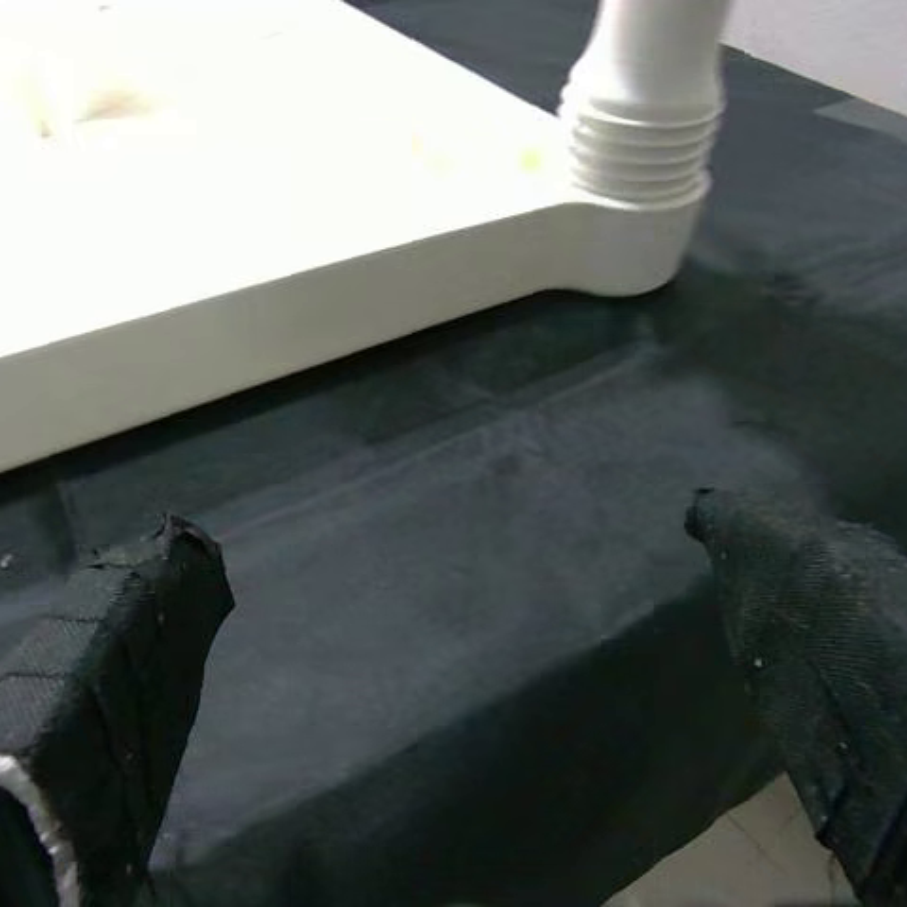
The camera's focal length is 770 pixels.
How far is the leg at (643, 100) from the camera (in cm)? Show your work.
Physical size ≈ 5.1 cm
Edges: (561, 95), (723, 106)
Apparent size = √((723 - 561)² + (106 - 95)²) = 162 px
Distance = focal length × physical size / apparent size = 770 × 5.1 / 162 = 24.2 cm
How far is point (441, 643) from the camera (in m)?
0.178
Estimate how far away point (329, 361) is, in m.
0.245
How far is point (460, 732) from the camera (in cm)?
16.7
